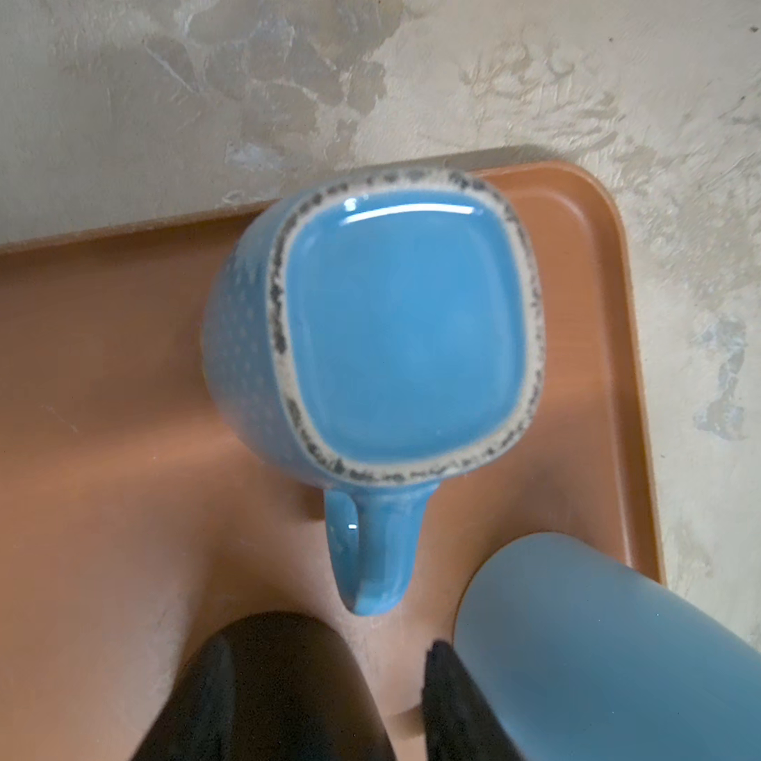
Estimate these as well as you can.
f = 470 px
Q: Are the robot's fingers to the right of the blue mug? Yes or no?
A: No
Q: If the gripper has to get away from the blue mug, which way should it move vertically in the image, down or up?
A: Down
